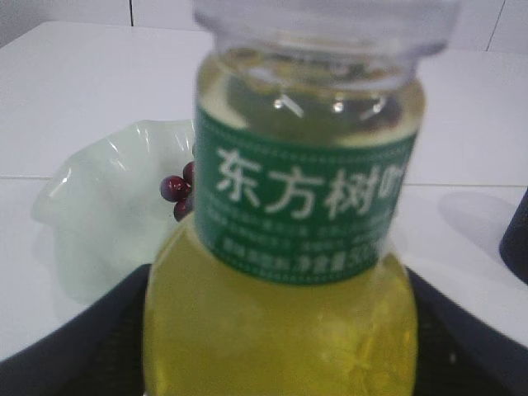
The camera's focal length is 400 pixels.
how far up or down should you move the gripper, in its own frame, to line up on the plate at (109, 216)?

Down 4.9cm

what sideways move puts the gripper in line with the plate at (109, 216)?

Left 11.0cm

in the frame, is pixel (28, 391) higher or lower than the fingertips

Lower

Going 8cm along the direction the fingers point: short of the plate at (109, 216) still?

Yes

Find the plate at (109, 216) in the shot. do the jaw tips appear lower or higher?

Lower

